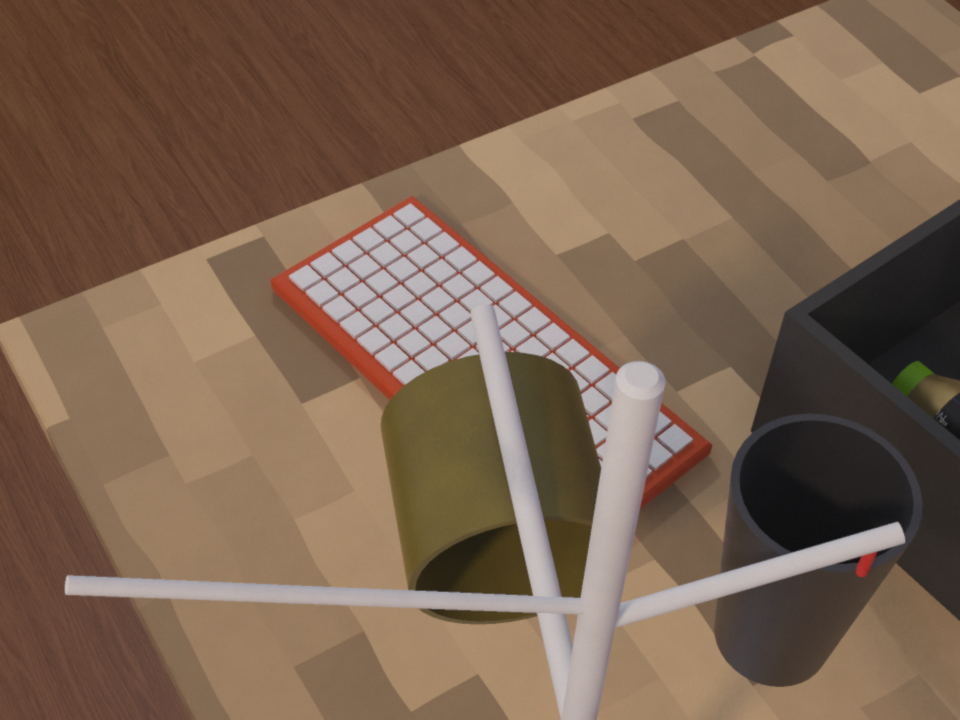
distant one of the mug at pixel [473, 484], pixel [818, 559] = The mug at pixel [473, 484].
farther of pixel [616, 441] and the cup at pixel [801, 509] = The cup at pixel [801, 509].
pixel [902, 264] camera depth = 0.902 m.
